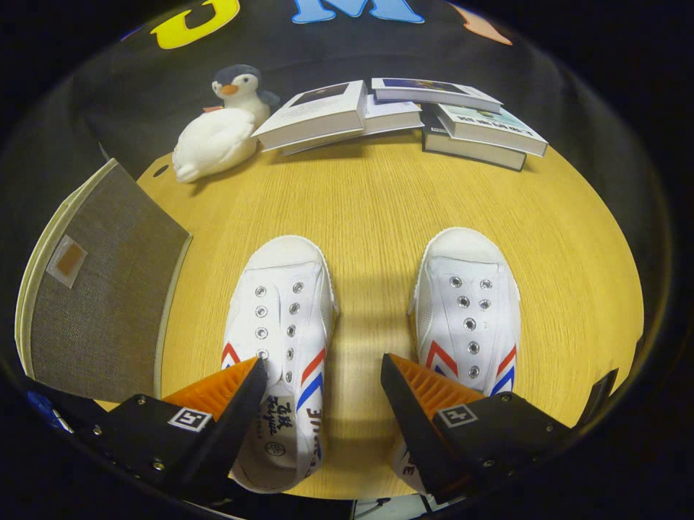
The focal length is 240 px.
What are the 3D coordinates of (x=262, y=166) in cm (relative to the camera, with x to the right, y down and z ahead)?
(-14.0, -18.5, 35.7)

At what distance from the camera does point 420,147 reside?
32.8 cm

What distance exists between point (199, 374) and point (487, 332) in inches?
10.40

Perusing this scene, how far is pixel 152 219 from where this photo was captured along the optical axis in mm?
208

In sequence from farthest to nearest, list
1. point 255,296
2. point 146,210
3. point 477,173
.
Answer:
point 477,173, point 146,210, point 255,296

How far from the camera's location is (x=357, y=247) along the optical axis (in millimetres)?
241

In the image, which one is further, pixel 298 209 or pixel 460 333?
pixel 298 209

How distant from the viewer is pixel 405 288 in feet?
0.695

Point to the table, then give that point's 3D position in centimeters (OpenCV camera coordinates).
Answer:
(374, 202), at (3.3, -7.8, 27.2)

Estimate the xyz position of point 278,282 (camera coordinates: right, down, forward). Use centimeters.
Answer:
(-5.1, 1.9, 17.3)

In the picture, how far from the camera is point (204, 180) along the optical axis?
373 mm

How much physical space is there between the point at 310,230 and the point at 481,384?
0.234 m

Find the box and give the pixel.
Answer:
(99, 303)

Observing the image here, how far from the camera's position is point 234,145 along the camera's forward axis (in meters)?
0.313

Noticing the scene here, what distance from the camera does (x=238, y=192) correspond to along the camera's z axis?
1.068ft

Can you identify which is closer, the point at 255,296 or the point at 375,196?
the point at 255,296

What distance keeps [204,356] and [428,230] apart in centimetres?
28.2

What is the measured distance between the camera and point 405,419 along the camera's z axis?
3.56 inches

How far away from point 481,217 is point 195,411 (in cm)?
31.1
